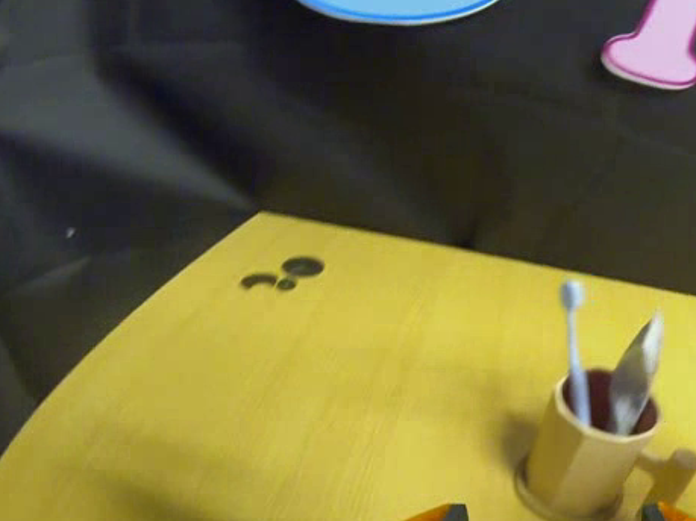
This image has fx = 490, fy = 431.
Operator: Please estimate how far pixel (311, 156) lies from pixel (689, 285).
1: 1.162 m 2: 0.578 m
Robot: 2
Operator: Please estimate how far pixel (163, 330) lies from pixel (216, 418).
1: 0.509 m 2: 0.079 m 3: 0.274 m 4: 0.148 m
Robot: 4
Operator: Please estimate how far pixel (185, 362) lies from pixel (273, 320).
1: 0.051 m 2: 0.112 m
Robot: 2
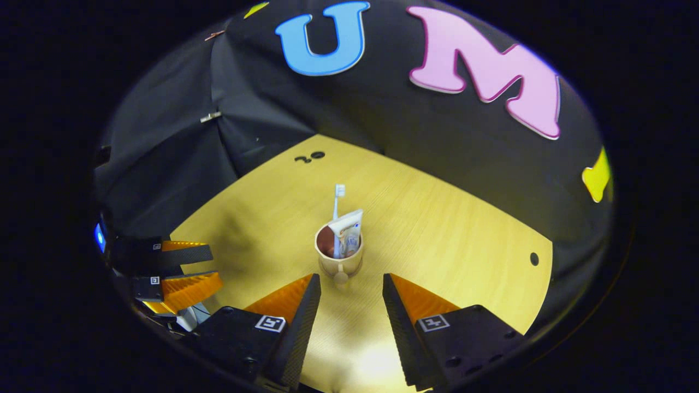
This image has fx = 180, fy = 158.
Operator: Please estimate how far pixel (439, 279) lies from pixel (259, 180).
1: 0.600 m 2: 0.936 m
Robot: 1
Operator: Please estimate how far pixel (337, 224) lies from pixel (375, 325).
1: 0.142 m 2: 0.086 m 3: 0.235 m 4: 0.052 m
Robot: 3
Operator: Please estimate how far pixel (241, 159) lies from pixel (247, 318).
1: 0.962 m 2: 0.578 m
Robot: 1
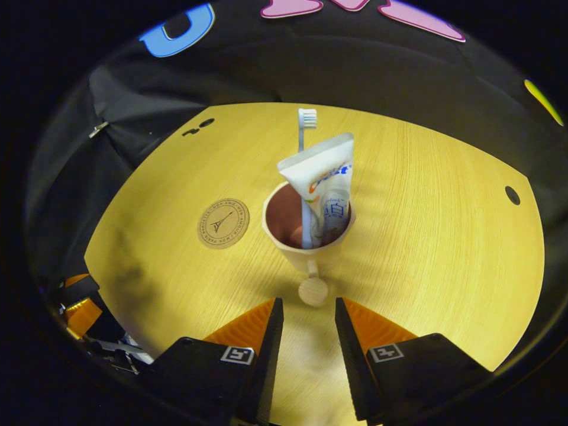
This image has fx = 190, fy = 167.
Operator: Please estimate how far pixel (366, 202) lies from pixel (154, 223).
1: 0.211 m 2: 0.115 m 3: 0.387 m
Robot: 3
Operator: Please estimate how far pixel (175, 137) lies from pixel (268, 177).
1: 2.370 m 2: 0.790 m 3: 0.456 m 4: 1.368 m
Robot: 3
Operator: Please estimate how far pixel (189, 157) lies from pixel (262, 76).
1: 0.158 m 2: 0.300 m 3: 0.571 m
Robot: 2
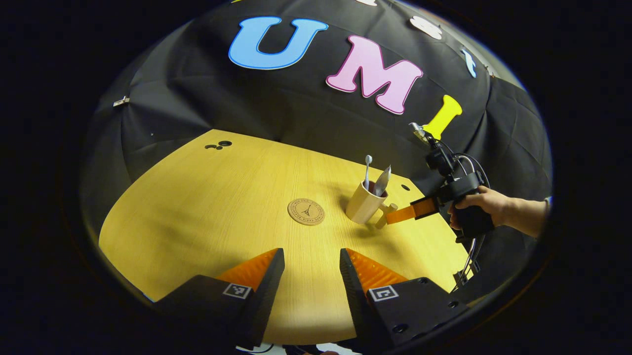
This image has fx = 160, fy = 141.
Operator: Please estimate how far pixel (422, 110) lies from pixel (296, 172).
1: 0.630 m 2: 0.910 m 3: 0.436 m 4: 1.314 m
Robot: 1
Operator: Please estimate how far pixel (362, 76) lies from pixel (432, 92).
1: 0.233 m 2: 0.350 m
Robot: 2
Operator: Please estimate how far pixel (351, 84) lies from pixel (232, 228).
1: 0.619 m 2: 2.974 m 3: 6.517 m 4: 1.357 m
Robot: 1
